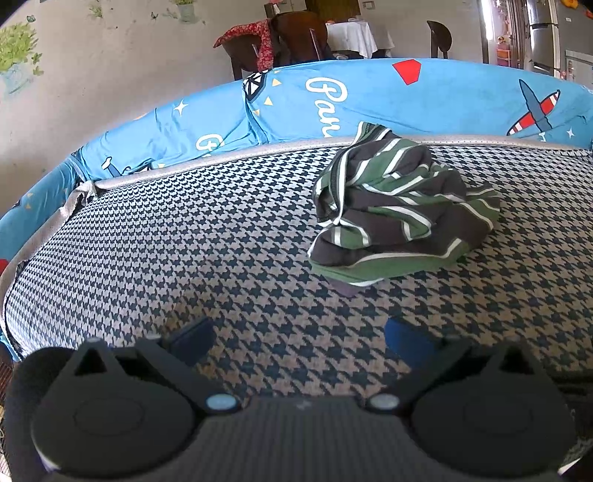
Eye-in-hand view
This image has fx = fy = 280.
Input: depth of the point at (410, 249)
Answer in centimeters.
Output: 26.2
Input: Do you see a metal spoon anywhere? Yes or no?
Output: No
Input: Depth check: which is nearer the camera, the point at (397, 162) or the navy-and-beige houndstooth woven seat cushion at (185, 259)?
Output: point at (397, 162)
